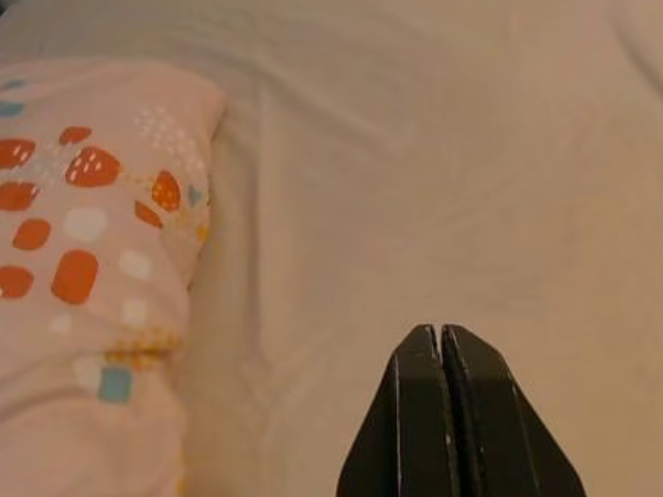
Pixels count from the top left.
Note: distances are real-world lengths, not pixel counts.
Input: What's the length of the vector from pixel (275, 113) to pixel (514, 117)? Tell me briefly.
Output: About 252 mm.
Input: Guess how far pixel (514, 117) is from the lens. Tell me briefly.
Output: About 600 mm.
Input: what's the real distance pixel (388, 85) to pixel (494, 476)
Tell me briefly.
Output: Just about 634 mm.
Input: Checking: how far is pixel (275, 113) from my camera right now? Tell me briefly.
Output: About 676 mm from the camera.
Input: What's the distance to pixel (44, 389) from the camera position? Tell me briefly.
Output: The depth is 350 mm.
